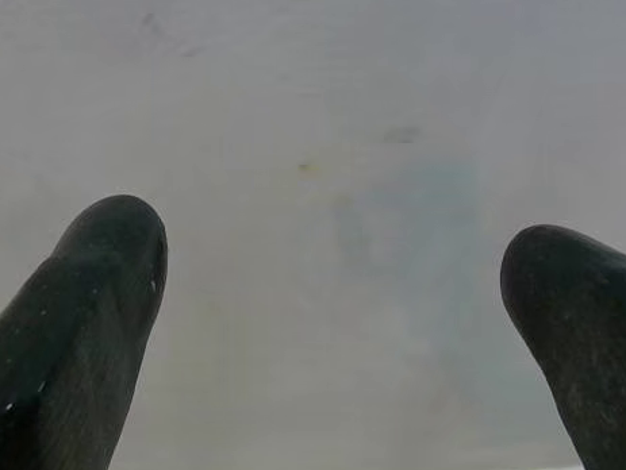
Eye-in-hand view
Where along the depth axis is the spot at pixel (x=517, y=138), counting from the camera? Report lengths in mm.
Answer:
394 millimeters
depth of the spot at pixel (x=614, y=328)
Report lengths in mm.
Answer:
72 millimeters
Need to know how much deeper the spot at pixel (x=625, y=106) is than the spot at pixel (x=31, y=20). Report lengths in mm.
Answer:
99 millimeters
